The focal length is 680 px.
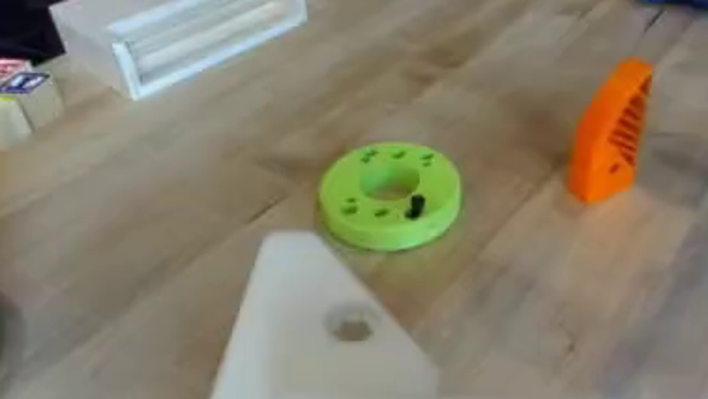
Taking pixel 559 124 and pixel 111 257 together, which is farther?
pixel 559 124

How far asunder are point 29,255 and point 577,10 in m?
0.504

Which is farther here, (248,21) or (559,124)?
(248,21)

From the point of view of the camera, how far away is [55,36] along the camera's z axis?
5.098 ft

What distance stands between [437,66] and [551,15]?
0.145 m

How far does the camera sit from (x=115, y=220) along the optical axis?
468 millimetres

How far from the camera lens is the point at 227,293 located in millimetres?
406

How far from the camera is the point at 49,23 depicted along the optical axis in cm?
154.5

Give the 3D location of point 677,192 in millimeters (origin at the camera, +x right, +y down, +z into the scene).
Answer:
(211, -4, 426)

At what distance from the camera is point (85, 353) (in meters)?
0.386

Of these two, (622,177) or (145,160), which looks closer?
(622,177)

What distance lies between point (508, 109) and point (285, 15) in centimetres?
25.4

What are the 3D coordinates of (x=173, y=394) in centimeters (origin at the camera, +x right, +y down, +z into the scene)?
(-8.8, 9.6, 35.9)

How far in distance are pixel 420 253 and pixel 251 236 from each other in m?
0.108

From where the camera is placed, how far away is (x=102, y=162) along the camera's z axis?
20.52 inches

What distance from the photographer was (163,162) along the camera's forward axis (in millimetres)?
513

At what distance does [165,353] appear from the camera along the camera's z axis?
37.9 cm
